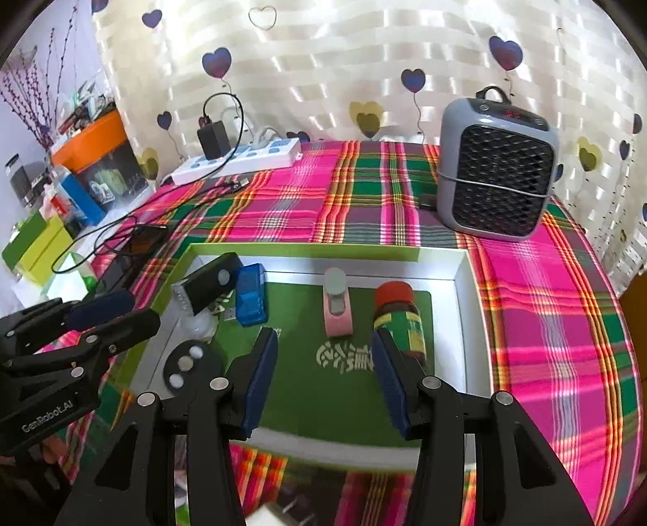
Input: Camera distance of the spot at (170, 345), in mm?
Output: ~181 mm
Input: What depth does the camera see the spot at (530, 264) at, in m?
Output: ~0.190 m
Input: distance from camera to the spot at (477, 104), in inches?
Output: ~5.7 in
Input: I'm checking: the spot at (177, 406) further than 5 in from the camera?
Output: no
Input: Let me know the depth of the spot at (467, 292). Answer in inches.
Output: ~6.2 in
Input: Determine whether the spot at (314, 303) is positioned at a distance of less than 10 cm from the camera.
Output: no
